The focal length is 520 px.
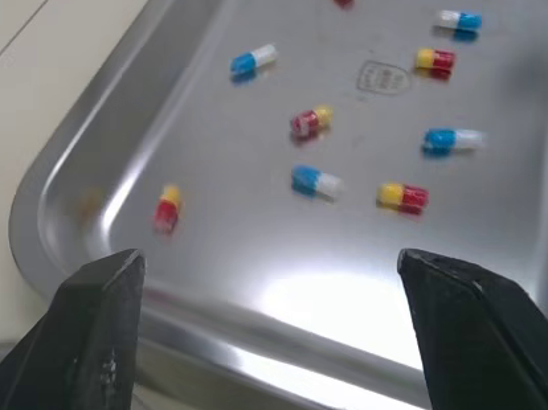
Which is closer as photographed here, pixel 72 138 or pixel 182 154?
pixel 72 138

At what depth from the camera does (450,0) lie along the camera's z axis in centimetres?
26.7

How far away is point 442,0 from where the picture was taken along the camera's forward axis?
0.268 meters

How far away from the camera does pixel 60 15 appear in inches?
10.31

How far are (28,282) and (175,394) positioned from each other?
57 millimetres

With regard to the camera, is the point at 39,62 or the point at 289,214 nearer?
the point at 289,214

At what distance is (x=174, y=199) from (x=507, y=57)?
0.534 feet

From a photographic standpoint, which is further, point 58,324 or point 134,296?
point 134,296

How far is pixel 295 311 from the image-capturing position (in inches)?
6.91

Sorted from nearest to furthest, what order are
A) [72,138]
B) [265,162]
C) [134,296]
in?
[134,296] → [72,138] → [265,162]

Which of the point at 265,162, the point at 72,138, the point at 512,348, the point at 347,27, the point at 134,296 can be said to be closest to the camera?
the point at 512,348

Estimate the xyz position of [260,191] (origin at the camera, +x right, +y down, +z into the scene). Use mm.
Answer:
(-5, -6, 203)

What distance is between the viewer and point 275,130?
221mm

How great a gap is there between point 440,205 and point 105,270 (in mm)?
143

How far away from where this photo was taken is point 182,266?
0.183 metres

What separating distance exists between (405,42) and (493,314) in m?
0.201

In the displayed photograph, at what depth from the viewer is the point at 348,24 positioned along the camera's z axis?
0.850 ft

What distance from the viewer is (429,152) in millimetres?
214

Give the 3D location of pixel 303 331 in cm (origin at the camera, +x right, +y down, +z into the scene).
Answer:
(1.0, 4.1, 17.1)

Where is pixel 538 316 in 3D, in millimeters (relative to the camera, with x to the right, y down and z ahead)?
(36, 15, 73)

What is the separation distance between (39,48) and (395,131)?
17.3 centimetres

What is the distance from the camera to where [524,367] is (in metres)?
0.066

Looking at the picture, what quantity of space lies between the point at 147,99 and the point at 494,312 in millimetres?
175
